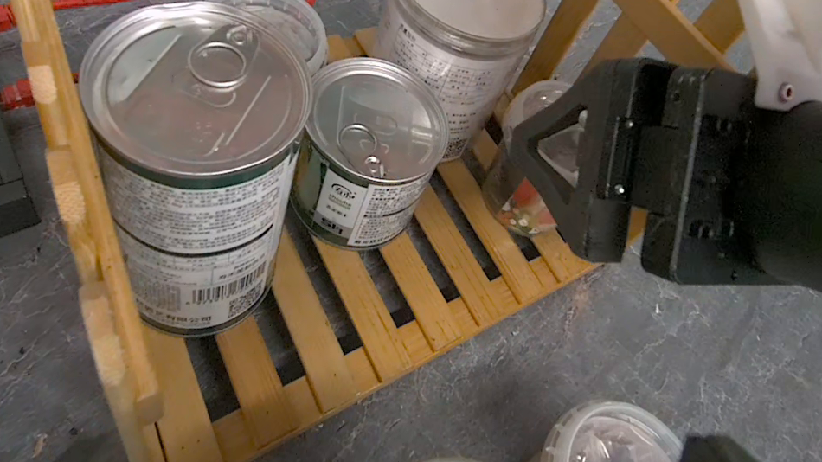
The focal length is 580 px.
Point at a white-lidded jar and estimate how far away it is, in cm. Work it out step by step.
Pixel: (461, 23)
Endpoints: (386, 3), (510, 75)
Apparent size = √((510 − 386)² + (75 − 3)²) = 143 px
Physical size ≈ 7.5 cm
Distance = focal length × physical size / apparent size = 580 × 7.5 / 143 = 30.4 cm
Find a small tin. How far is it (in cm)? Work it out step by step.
Pixel: (375, 143)
Endpoints: (354, 247), (389, 62)
Apparent size = √((389 − 354)² + (247 − 62)²) = 188 px
Physical size ≈ 9.3 cm
Distance = focal length × physical size / apparent size = 580 × 9.3 / 188 = 28.7 cm
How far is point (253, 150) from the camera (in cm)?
18.7
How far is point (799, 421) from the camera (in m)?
0.350
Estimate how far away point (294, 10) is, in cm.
31.6
